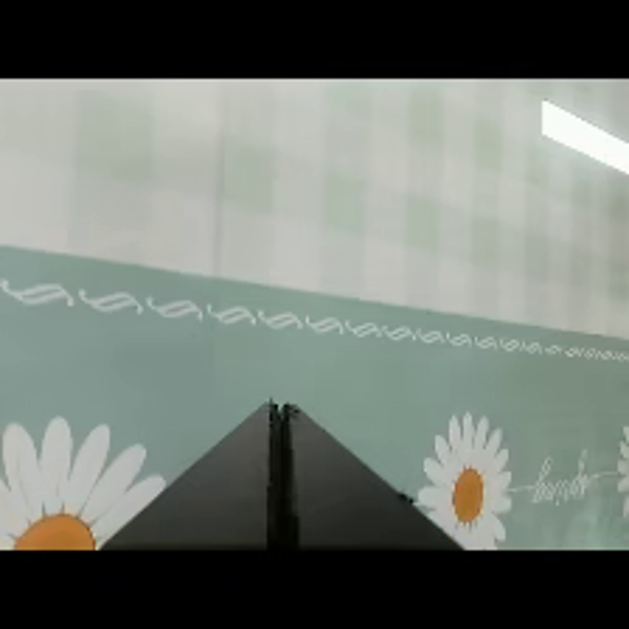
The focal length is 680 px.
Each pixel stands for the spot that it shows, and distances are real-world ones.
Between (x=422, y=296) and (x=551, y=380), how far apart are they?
19.0 centimetres

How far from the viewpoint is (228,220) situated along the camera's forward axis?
36.3 cm

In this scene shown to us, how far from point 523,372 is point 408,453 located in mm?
159

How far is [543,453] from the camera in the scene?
22.64 inches

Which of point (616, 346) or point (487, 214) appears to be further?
point (616, 346)

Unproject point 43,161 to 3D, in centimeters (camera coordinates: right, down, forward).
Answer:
(-11.0, -7.2, 29.7)

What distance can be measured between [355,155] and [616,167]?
1.264ft

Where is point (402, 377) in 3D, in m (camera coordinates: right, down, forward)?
(0.074, 0.035, 0.453)

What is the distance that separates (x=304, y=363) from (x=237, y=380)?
49 mm

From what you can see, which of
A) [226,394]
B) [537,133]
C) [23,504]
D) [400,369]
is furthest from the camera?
[537,133]

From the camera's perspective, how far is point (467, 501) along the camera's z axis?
0.501 m

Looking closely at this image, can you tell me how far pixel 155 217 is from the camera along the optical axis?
0.334m

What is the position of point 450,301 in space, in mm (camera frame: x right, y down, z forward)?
(115, -17, 492)

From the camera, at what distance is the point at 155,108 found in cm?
33.6

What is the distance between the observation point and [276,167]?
0.387 m

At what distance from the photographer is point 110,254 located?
31.7cm

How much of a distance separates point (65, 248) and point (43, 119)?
0.057m

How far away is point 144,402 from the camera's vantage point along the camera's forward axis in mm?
326

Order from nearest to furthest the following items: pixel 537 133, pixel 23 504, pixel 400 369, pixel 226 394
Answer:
1. pixel 23 504
2. pixel 226 394
3. pixel 400 369
4. pixel 537 133

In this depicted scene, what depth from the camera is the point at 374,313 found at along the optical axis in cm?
43.7

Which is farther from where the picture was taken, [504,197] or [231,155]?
[504,197]

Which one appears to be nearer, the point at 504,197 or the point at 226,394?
the point at 226,394

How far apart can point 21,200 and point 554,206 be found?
46.6cm
